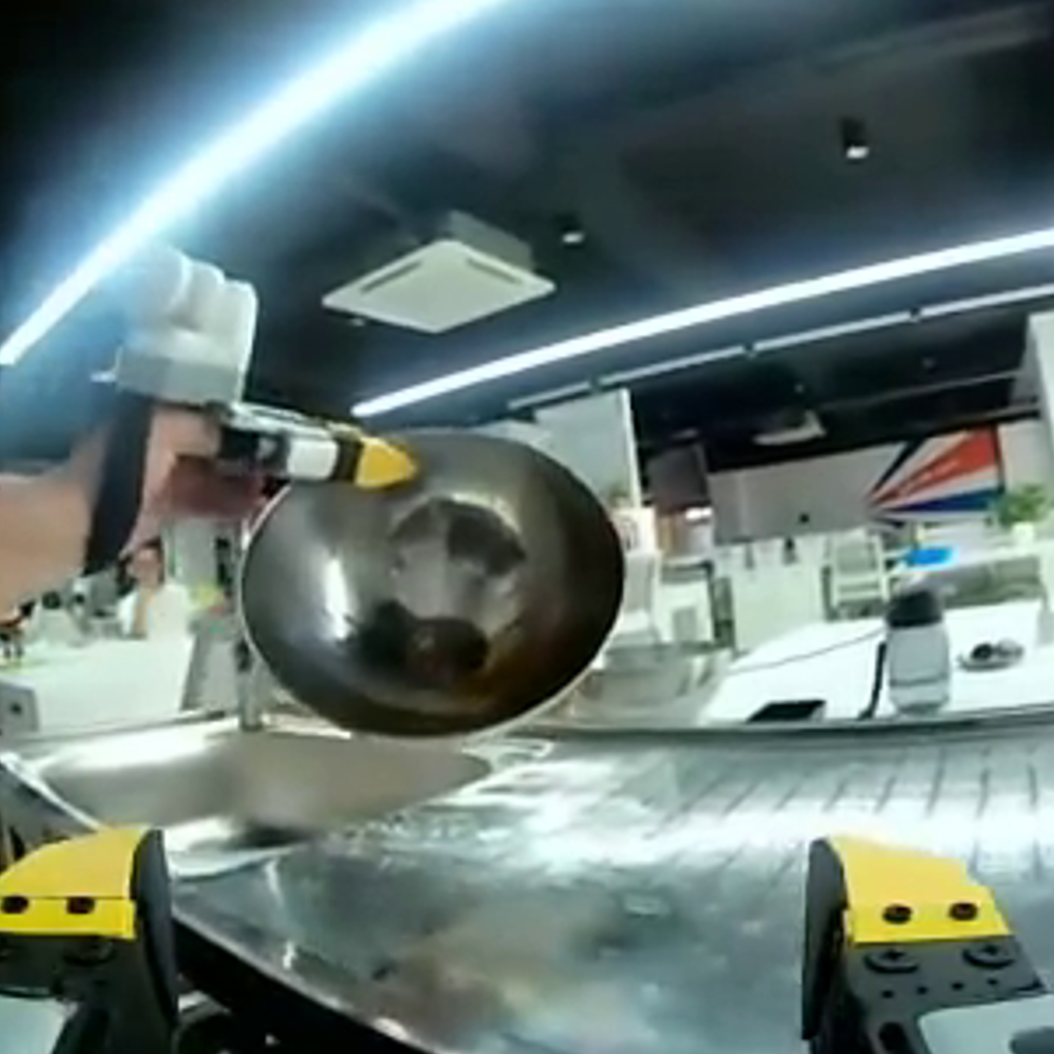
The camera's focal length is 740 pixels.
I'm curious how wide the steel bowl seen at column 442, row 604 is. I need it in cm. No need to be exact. 21 cm
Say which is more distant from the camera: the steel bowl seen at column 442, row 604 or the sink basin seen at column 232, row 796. the sink basin
